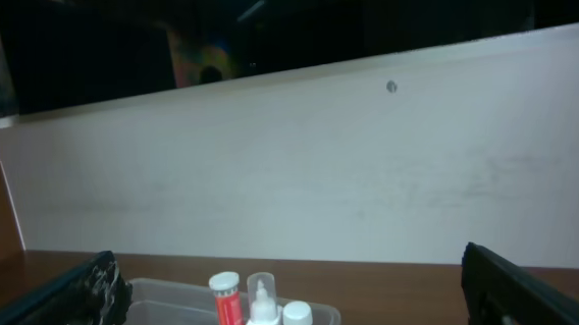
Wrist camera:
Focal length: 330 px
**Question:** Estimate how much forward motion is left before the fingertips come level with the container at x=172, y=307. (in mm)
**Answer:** 255 mm.

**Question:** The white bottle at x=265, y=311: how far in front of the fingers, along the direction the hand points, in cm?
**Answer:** 17 cm.

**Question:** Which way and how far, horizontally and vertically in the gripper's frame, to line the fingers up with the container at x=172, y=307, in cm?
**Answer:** 15 cm left and 33 cm down.

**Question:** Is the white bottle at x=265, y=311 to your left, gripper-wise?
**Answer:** Yes.

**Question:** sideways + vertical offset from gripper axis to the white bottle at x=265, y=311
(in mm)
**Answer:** 14 mm left and 233 mm down.

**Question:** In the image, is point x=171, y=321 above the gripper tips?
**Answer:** No.

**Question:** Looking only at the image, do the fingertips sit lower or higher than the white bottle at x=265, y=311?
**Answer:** Higher.

